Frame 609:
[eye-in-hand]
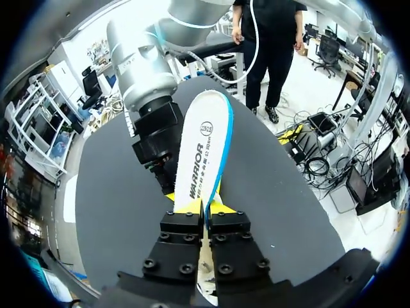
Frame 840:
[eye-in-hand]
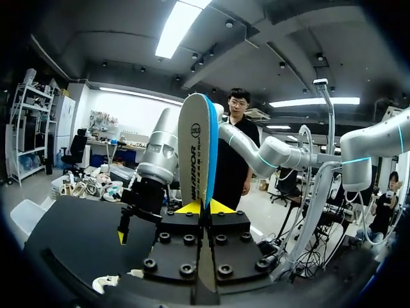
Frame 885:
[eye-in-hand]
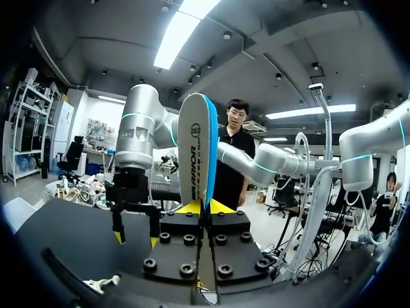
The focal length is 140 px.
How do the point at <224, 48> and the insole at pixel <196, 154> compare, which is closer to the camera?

The insole at pixel <196, 154>

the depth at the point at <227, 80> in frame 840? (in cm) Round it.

417 cm

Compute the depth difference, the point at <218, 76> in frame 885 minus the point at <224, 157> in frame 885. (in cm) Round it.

214 cm

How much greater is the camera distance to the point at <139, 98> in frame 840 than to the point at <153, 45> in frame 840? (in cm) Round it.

172 cm

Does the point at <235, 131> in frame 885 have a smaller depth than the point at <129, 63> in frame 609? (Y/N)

N

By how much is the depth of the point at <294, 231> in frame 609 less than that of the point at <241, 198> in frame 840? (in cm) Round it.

304 cm

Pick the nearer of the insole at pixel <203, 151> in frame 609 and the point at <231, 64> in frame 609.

The insole at pixel <203, 151> in frame 609

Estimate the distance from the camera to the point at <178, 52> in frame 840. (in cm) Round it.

279 cm

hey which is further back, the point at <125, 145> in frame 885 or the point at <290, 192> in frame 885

The point at <290, 192> in frame 885

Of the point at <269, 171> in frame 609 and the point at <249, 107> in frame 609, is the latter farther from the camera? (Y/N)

Y

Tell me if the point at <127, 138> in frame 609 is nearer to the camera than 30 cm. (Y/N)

N

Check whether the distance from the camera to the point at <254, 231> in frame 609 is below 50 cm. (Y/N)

Y

